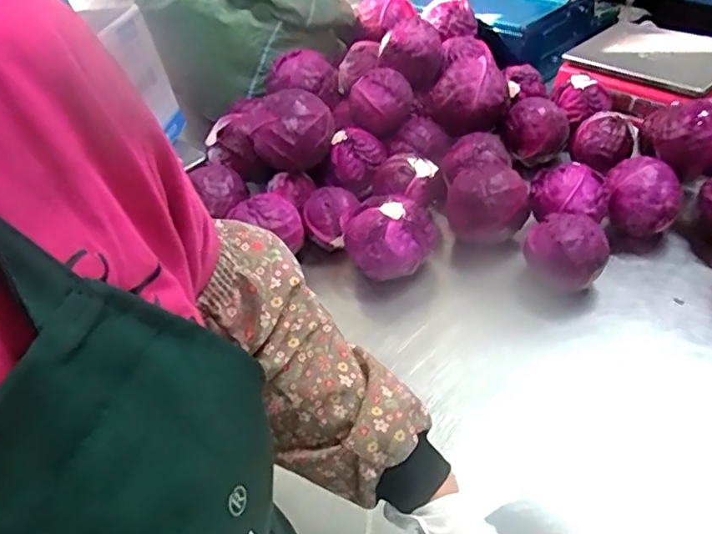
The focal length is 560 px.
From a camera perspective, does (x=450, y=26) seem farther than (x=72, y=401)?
Yes

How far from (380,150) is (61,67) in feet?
2.64

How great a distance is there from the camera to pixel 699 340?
707 millimetres

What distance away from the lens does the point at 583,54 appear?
114.9 cm

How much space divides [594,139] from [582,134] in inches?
1.07

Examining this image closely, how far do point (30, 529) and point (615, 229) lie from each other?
820 millimetres

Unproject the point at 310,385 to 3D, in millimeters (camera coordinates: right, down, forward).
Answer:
(-35, 91, 437)

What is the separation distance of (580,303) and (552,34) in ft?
2.41

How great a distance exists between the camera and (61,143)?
233 millimetres

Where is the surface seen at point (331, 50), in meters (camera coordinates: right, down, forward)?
(-0.053, -0.490, 1.278)

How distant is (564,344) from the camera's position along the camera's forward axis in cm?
74.2

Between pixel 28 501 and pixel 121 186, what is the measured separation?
0.13 m

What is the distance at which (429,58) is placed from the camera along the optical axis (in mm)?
1035

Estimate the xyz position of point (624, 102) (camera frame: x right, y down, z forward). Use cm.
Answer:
(53.7, -32.9, 108.7)

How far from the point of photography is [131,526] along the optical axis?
8.65 inches

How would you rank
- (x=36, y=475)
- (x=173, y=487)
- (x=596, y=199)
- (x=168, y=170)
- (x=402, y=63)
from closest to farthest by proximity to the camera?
(x=36, y=475) → (x=173, y=487) → (x=168, y=170) → (x=596, y=199) → (x=402, y=63)

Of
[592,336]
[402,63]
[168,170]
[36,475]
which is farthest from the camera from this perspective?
[402,63]

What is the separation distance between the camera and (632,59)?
42.02 inches

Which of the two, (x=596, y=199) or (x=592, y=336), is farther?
(x=596, y=199)

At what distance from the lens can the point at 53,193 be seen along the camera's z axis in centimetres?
23.0

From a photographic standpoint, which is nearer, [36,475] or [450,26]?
[36,475]

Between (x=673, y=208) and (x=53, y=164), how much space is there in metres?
0.82

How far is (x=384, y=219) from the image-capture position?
2.675 ft
